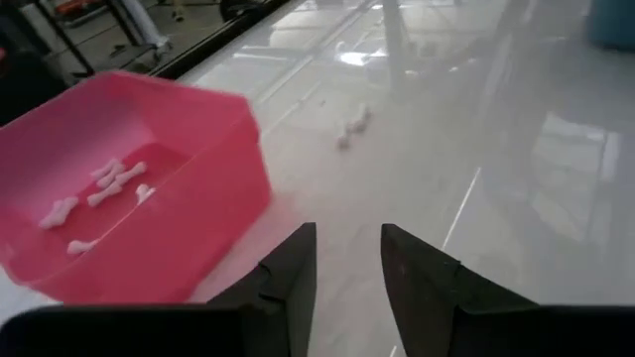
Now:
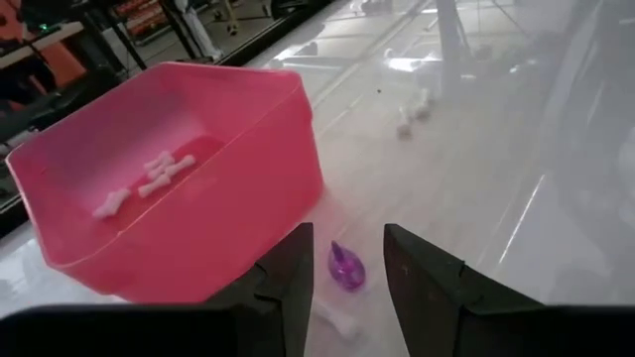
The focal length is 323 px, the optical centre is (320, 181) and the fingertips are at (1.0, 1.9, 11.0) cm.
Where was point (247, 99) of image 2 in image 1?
[199, 114]
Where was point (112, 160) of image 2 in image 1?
[57, 168]
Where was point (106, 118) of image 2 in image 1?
[49, 127]
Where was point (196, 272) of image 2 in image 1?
[157, 277]
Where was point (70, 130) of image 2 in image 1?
[8, 140]
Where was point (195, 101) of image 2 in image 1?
[145, 111]
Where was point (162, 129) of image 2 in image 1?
[109, 137]
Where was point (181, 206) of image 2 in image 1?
[142, 223]
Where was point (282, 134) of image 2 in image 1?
[233, 153]
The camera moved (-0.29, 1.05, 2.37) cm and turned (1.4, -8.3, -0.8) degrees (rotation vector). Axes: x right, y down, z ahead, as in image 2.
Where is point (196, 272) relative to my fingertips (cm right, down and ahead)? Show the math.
Match in image 1: (157, 277)
Lens distortion: small, but the shift is too small to rely on once the turn is undone
Estimated depth ≈ 13.6 cm
Right of the camera = (x - centre x) · depth / focal length = (196 - 320) · 13.6 / 323 = -5.2 cm
Down from the camera = (y - centre y) · depth / focal length = (272 - 181) · 13.6 / 323 = 3.8 cm
From the fingertips = (right, down, depth) - fingertips = (-5.2, 3.8, 13.6) - (1.0, 1.9, 11.0) = (-6.2, 1.9, 2.6) cm
Would the fingertips close on that exact spot? no
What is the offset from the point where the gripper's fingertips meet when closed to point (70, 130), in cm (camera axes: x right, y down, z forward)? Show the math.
Match in image 1: (8, 140)
Lens distortion: small
Corrected for the turn = (8, 140) rotated by (-1.4, 8.3, 0.8) degrees = (89, 149)
Parallax in x = 89 - 70 = 19 px
Pixels from centre = 89 - 320 = -231 px
Depth = (focal length · move right - pixels from centre · move ahead) / parallax = (323 · (-0.29) - (-231) · 2.37) / 19 = (-93.67 - (-547.47)) / 19 = 453.8 / 19 = 23.9 cm
Right of the camera ≈ -18.8 cm
Down from the camera ≈ -3.8 cm
From the fingertips = (right, down, depth) - fingertips = (-18.8, -3.8, 23.9) - (1.0, 1.9, 11.0) = (-19.8, -5.7, 12.9) cm
Would the fingertips close on that exact spot? no
